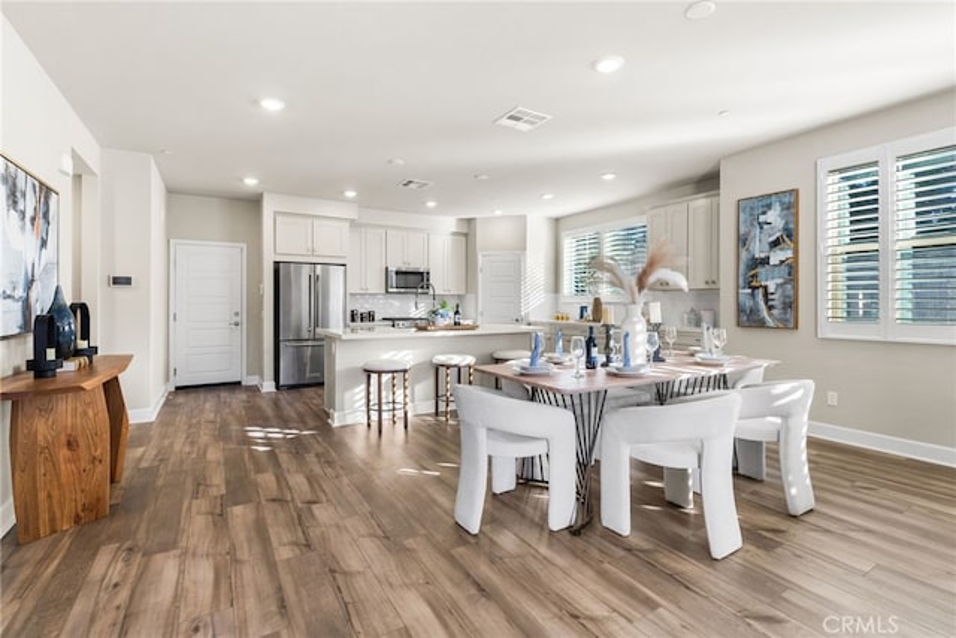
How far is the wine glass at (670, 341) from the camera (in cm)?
328.4
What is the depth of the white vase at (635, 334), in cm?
293.2
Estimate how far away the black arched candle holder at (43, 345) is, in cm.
253.3
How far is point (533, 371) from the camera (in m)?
2.660
